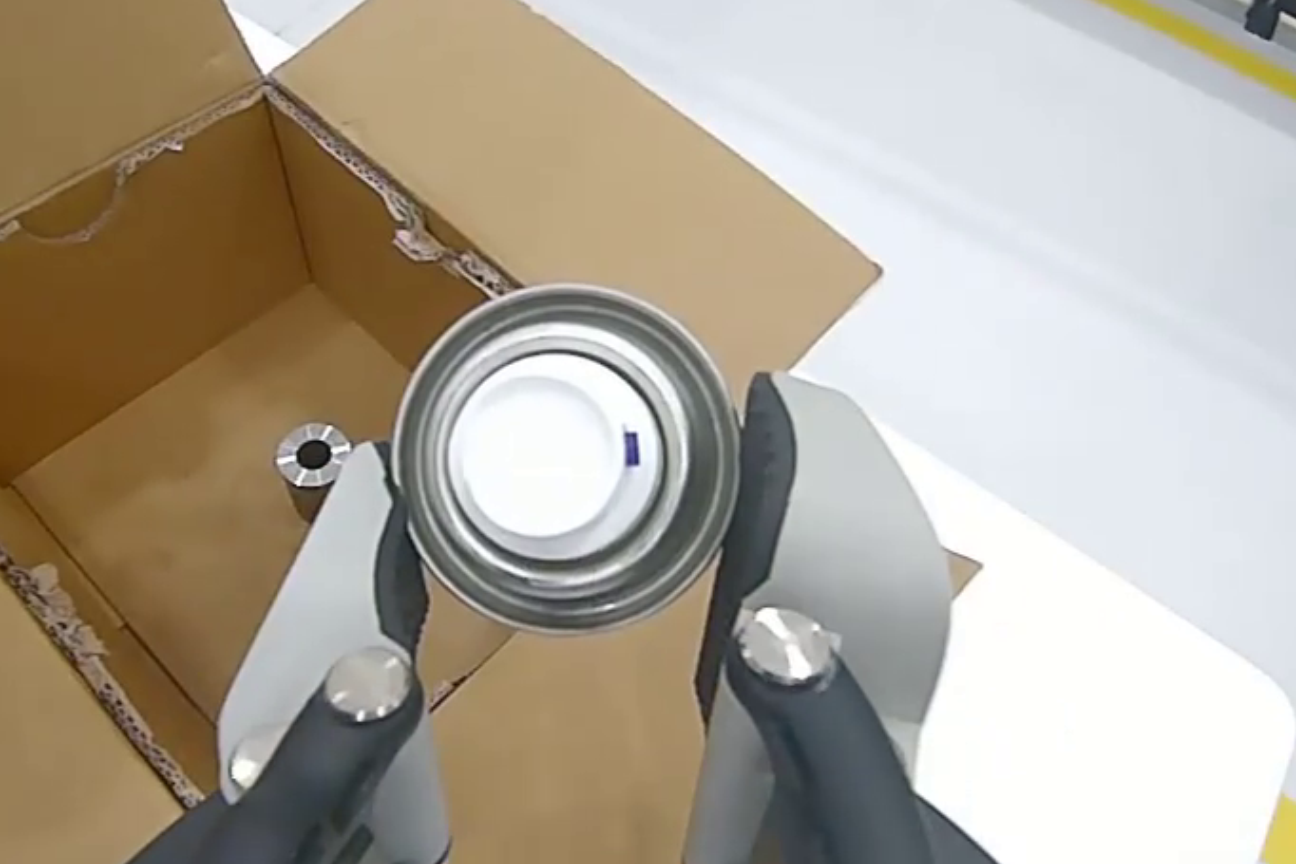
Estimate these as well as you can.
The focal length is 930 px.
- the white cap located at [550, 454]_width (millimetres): 25
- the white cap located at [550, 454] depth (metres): 0.11
